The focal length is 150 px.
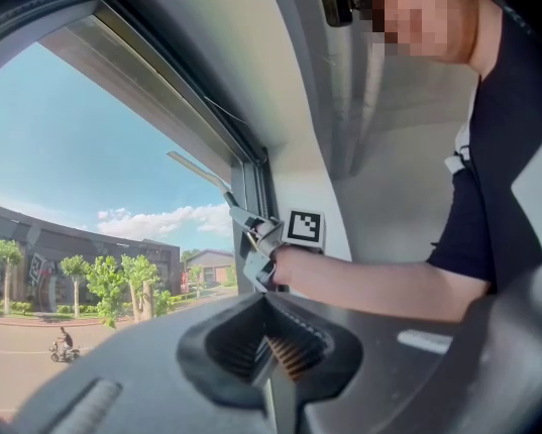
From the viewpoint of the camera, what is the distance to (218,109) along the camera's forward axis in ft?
1.22

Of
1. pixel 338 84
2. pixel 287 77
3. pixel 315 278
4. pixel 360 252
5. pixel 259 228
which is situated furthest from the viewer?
pixel 360 252

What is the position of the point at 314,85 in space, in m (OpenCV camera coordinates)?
(0.224, -0.645, 0.606)

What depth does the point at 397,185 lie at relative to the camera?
1234 millimetres

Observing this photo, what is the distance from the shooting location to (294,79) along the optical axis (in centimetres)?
41.6

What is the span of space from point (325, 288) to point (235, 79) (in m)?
0.61

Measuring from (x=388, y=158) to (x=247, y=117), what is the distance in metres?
1.49

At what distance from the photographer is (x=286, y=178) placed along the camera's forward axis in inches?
26.35

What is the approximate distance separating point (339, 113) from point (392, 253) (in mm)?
1167

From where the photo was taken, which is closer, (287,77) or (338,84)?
(287,77)

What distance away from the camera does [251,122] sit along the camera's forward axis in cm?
57.8

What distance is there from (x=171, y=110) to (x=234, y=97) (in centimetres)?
22.5

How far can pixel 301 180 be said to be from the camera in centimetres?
64.3

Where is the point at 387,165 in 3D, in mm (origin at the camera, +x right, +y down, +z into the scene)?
(1161, -514, 1300)

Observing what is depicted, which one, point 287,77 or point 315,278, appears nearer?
point 315,278

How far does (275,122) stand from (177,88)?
406 millimetres

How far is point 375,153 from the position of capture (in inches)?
53.28

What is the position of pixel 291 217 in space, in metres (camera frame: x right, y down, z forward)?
(0.035, 0.001, 0.261)

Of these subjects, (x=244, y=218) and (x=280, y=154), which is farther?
(x=280, y=154)

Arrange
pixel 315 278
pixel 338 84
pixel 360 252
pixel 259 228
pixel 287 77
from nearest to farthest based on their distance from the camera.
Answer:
pixel 315 278
pixel 259 228
pixel 287 77
pixel 338 84
pixel 360 252

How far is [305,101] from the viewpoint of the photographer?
50.7 cm

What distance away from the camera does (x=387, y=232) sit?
1183mm

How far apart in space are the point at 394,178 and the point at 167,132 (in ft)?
5.76
